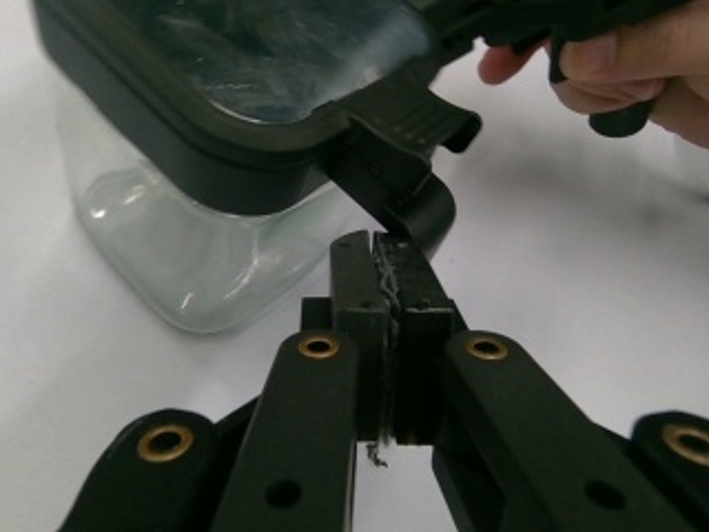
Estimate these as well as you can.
the jar at 176,267 distance to camera (centimetres): 15.6
